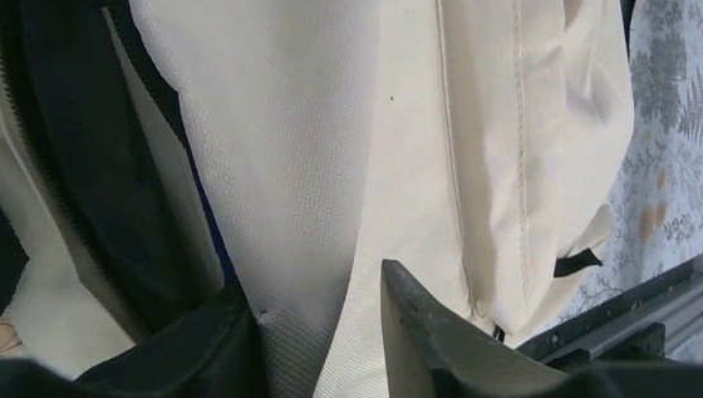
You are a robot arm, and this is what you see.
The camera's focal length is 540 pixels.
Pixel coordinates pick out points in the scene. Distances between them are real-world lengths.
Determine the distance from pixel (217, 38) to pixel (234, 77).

10 mm

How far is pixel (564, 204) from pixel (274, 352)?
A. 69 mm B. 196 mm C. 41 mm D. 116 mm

B

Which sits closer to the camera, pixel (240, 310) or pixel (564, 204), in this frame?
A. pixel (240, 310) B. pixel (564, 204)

A

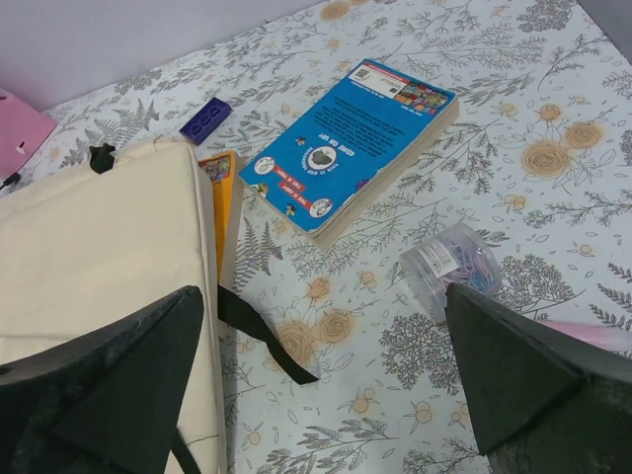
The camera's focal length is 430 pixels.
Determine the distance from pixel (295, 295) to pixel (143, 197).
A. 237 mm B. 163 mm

B

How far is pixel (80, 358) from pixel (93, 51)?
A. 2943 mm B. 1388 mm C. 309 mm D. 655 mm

D

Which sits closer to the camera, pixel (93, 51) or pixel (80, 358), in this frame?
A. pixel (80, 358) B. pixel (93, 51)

A

